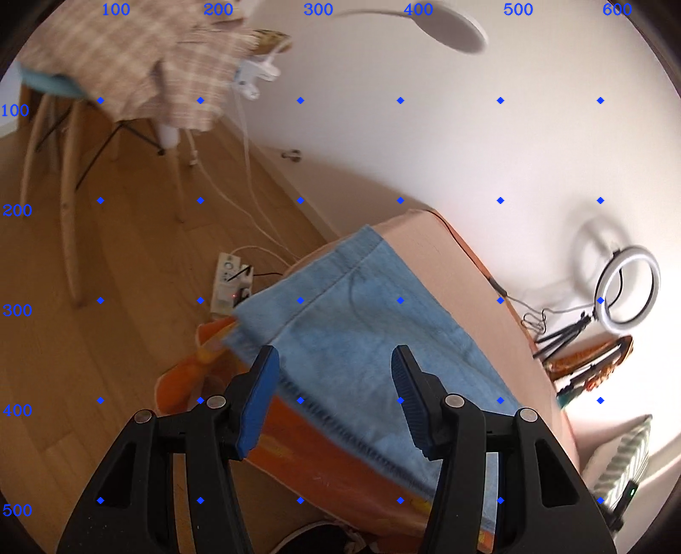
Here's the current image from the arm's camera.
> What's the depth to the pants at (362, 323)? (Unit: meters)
approx. 0.213 m
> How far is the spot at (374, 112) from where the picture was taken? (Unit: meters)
approx. 0.631 m
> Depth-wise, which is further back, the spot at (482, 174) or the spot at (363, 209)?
the spot at (363, 209)
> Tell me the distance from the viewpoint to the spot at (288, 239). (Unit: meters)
approx. 0.752 m
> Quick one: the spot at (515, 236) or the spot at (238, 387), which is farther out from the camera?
the spot at (515, 236)
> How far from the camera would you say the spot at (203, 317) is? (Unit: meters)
approx. 0.480 m
